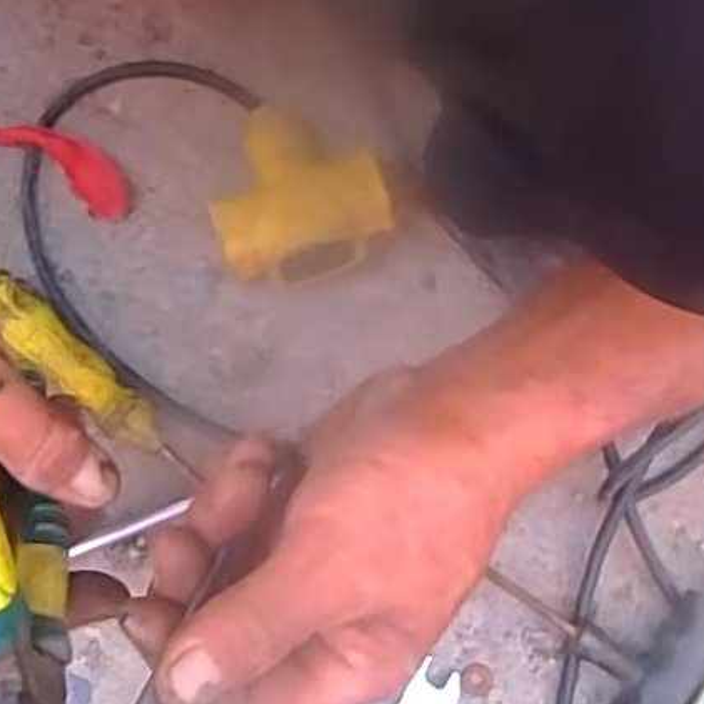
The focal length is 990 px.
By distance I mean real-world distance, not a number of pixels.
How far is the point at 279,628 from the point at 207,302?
0.265 meters

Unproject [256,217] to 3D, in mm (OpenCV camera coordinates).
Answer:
(-46, -64, 474)

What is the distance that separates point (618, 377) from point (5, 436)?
0.180 m

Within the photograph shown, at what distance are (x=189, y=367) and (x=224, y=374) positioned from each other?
1.8 centimetres

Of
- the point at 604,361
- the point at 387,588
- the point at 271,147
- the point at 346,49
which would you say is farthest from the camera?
the point at 346,49

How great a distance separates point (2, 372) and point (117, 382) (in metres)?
0.181

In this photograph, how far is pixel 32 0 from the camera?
0.539 metres

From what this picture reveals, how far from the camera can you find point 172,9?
54.9cm

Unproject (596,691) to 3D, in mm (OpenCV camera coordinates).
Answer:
(116, 163, 480)

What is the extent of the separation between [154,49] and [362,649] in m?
0.377

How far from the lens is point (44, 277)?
49.4 centimetres

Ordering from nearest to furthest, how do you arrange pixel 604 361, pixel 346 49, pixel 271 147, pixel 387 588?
pixel 387 588
pixel 604 361
pixel 271 147
pixel 346 49

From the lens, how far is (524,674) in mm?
477

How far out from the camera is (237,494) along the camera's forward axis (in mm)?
299

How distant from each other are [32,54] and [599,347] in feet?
1.211

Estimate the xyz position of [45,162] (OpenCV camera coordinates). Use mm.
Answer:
(-160, -99, 510)

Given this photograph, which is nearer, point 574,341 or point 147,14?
point 574,341

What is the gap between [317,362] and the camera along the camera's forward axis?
0.506 meters

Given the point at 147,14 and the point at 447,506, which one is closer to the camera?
the point at 447,506

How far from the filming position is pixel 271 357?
1.651ft

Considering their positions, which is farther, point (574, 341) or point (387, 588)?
point (574, 341)

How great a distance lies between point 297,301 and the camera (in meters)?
0.514

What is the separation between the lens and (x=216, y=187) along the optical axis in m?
0.523
